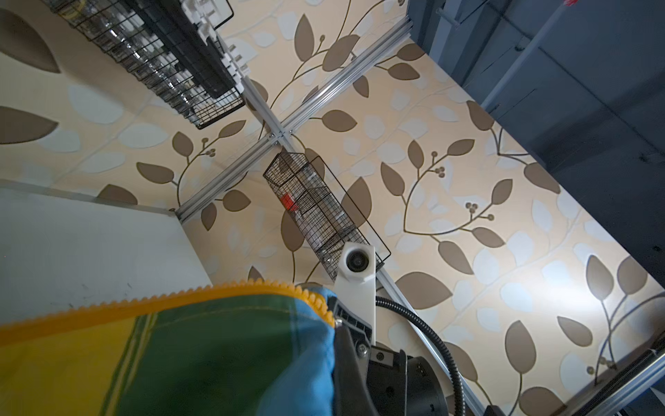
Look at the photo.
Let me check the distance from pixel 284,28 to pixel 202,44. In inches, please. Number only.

12.6

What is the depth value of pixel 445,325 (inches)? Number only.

24.4

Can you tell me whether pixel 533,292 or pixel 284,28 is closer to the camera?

pixel 284,28

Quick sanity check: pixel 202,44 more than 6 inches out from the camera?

yes

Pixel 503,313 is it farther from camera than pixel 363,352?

yes

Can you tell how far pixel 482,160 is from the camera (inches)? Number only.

26.6

